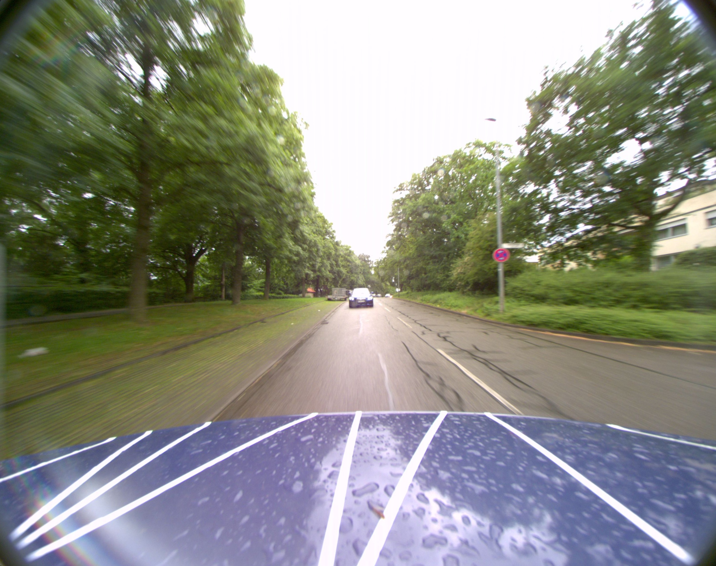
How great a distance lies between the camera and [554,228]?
13104 millimetres

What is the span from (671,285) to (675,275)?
319 centimetres

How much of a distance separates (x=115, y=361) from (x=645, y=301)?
47.8ft

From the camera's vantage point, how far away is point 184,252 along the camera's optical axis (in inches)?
1142

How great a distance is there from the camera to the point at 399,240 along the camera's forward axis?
31.2 metres

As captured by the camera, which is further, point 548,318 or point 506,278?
point 506,278

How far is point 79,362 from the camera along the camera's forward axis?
4.83 meters

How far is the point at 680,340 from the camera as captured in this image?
6.42 m

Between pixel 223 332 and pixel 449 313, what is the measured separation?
1183 cm

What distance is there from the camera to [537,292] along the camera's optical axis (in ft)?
34.2

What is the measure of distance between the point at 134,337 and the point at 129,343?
461 millimetres

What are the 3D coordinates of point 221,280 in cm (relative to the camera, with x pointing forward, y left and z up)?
(3255, 1778, 66)

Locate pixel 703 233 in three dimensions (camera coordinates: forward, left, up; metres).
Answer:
(19.96, -27.31, 4.11)

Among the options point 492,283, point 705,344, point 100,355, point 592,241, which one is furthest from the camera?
point 492,283

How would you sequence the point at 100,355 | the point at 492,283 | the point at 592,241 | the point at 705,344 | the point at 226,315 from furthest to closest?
the point at 492,283 → the point at 592,241 → the point at 226,315 → the point at 705,344 → the point at 100,355

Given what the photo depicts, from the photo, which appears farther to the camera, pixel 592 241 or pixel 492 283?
pixel 492 283

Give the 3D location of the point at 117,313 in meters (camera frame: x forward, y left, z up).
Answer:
(10.67, 10.27, -1.16)

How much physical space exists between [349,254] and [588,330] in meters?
68.7

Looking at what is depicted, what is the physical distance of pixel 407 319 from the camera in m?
12.0

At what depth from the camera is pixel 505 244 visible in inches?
607

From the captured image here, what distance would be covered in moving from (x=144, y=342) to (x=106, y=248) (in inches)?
802

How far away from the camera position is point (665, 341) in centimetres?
671

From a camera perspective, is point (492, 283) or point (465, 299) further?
point (492, 283)
